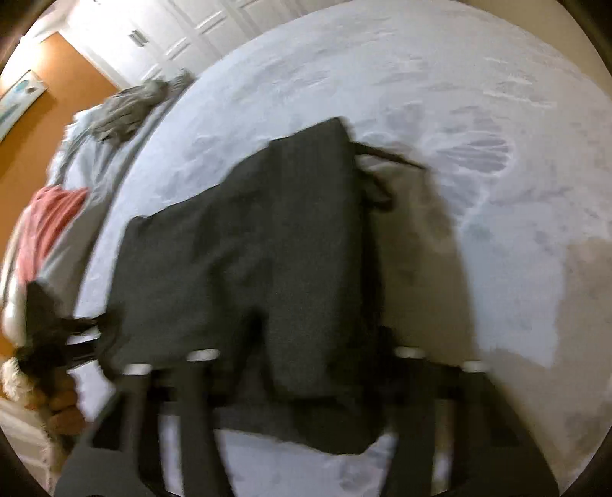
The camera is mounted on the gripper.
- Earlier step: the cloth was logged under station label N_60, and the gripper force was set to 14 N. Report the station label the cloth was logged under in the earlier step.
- The cloth was logged under station label N_60.
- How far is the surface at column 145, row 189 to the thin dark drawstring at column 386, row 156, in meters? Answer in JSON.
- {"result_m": 0.470}
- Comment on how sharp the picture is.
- Soft and somewhat blurry.
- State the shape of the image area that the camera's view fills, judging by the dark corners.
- The view is rounded, with its corners cut off by dark curved edges.
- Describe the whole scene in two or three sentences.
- A dark, folded piece of fabric with a thin strap or cord sticking out lies on a pale, faintly patterned surface, with dark gripper parts at the bottom of the view. Further back on the left are more fabrics, including a reddish one and greyish ones, near an orange-brown panel. White panelled doors or cabinets are visible at the top.
